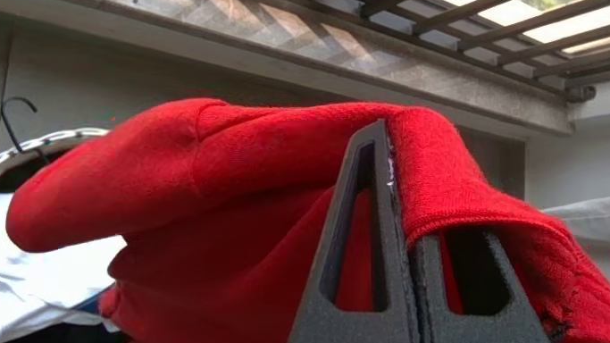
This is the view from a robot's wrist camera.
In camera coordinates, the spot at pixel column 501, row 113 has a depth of 1.4 m.
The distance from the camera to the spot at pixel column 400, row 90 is 1.3 m.
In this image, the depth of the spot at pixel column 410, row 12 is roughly 1.1 m.
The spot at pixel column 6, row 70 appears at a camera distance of 1.1 m.
